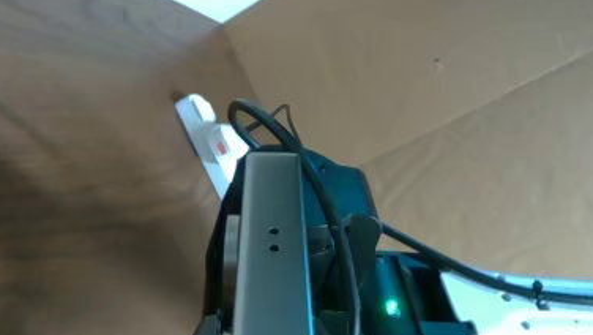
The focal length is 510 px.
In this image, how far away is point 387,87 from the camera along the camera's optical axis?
103.3 centimetres

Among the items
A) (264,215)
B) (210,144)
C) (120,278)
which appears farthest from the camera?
(210,144)

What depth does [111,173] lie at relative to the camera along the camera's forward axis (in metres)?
0.485

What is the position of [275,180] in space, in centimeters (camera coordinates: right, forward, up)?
(-0.5, 10.9, -0.3)

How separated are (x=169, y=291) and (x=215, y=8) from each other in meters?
0.715

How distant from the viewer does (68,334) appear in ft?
1.142

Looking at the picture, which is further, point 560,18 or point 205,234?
point 560,18

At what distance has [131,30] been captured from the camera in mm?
677

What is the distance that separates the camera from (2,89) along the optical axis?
398mm

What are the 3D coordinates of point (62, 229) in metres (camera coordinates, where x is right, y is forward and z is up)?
(-0.181, 0.389, -0.048)

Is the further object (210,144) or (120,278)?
(210,144)

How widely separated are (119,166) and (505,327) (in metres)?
0.375

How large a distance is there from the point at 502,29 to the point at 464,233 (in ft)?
1.286

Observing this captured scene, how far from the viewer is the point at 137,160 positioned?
0.543 m

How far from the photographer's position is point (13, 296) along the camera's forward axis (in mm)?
320

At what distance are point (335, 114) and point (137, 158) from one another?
0.582 metres

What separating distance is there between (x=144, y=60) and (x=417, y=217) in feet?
1.989

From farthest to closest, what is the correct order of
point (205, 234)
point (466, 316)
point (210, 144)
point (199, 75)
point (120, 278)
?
1. point (199, 75)
2. point (210, 144)
3. point (205, 234)
4. point (120, 278)
5. point (466, 316)

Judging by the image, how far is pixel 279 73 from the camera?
3.579 feet

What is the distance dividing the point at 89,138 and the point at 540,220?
817 millimetres

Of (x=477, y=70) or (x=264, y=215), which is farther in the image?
(x=477, y=70)

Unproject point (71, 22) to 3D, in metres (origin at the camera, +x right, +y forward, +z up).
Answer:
(-0.244, 0.543, 0.156)

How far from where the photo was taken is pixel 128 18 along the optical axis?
26.99 inches
